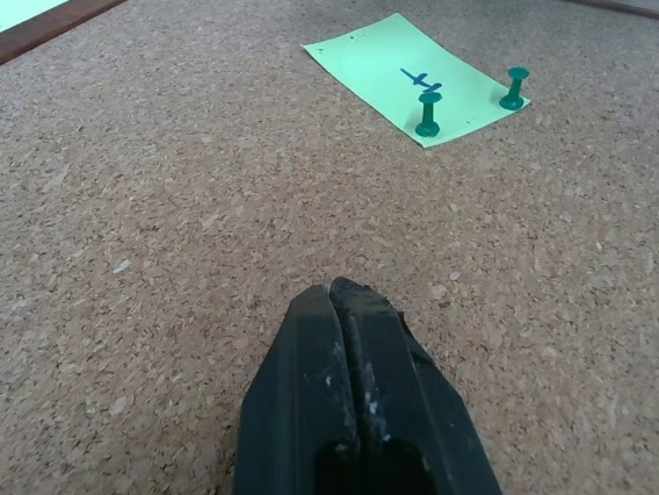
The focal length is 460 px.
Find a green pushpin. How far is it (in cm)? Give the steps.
Pixel: (512, 101)
Endpoints: (509, 110), (521, 68)
Size in the image = sqrt((521 - 509)^2 + (110 - 68)^2) = 44 px
Actual size: about 1.5 cm
Depth = focal length * actual size / size in the image = 460 * 1.5 / 44 = 15.7 cm
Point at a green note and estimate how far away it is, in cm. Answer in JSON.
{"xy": [385, 61], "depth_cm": 17.8}
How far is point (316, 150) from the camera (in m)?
0.142
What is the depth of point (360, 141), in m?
0.146
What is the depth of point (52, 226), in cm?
12.2
